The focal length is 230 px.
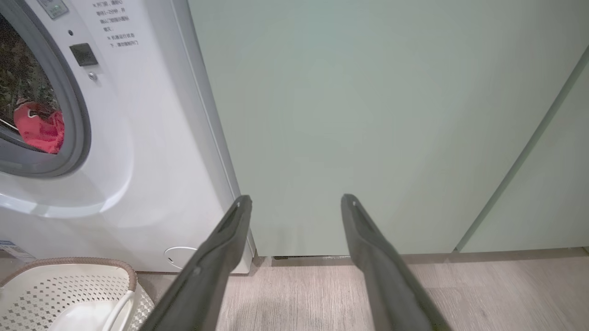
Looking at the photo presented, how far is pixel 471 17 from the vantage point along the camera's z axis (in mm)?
212

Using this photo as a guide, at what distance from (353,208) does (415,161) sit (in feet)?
0.905

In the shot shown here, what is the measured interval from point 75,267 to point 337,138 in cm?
57.4

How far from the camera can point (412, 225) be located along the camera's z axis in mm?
422

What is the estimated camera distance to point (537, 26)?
21.3cm

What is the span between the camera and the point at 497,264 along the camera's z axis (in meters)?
0.548

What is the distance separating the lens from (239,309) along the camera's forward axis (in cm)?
50.3

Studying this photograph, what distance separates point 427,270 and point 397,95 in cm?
47.5

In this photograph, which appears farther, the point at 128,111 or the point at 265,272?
the point at 265,272

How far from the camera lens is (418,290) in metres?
0.063

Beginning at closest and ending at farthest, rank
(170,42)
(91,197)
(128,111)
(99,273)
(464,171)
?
1. (170,42)
2. (128,111)
3. (464,171)
4. (91,197)
5. (99,273)

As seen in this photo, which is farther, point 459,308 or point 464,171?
point 459,308

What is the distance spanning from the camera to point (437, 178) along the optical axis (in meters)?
0.347

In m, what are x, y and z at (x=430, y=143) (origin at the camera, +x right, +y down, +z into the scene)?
(0.186, -0.056, 0.307)

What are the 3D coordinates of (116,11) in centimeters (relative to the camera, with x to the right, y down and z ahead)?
(-16.7, -16.2, 19.9)

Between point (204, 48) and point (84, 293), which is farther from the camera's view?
point (84, 293)

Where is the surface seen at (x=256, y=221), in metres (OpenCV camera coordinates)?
(-0.073, 0.068, 0.418)

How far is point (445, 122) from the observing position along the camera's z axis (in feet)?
0.939

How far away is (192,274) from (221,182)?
29.7 centimetres

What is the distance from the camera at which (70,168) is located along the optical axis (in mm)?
356

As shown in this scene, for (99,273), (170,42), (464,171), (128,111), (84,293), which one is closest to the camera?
(170,42)

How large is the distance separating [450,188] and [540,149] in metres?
0.129

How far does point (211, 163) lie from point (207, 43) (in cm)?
15.2
